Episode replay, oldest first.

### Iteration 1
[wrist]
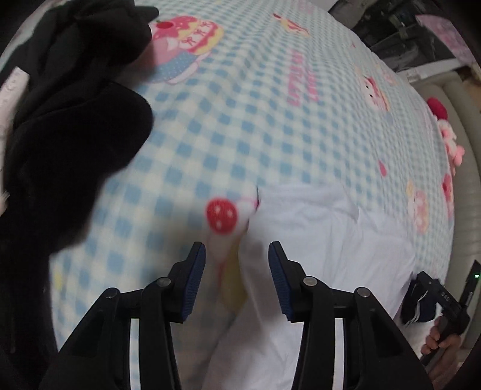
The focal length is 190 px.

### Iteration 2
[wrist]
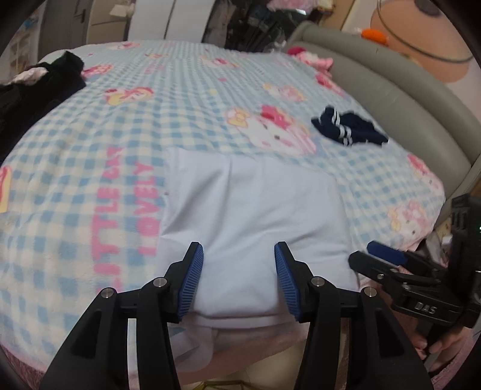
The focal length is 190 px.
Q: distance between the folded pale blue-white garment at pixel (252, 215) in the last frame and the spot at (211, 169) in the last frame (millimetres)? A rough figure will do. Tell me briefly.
About 46 mm, straight-line.
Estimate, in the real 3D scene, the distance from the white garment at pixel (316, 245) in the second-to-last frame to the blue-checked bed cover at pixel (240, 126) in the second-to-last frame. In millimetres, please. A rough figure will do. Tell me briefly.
~131 mm
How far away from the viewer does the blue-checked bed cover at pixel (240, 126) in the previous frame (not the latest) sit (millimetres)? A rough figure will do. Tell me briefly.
157 mm, roughly.
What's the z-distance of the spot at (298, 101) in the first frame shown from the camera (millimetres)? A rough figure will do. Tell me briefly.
Maybe 197 mm.
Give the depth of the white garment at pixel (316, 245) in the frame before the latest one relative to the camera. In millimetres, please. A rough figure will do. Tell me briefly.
Estimated at 161 mm.
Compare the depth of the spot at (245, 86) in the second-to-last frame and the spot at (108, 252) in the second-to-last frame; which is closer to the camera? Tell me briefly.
Looks like the spot at (108, 252) in the second-to-last frame.
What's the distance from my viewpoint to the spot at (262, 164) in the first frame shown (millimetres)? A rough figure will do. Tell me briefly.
Somewhere near 158 mm.
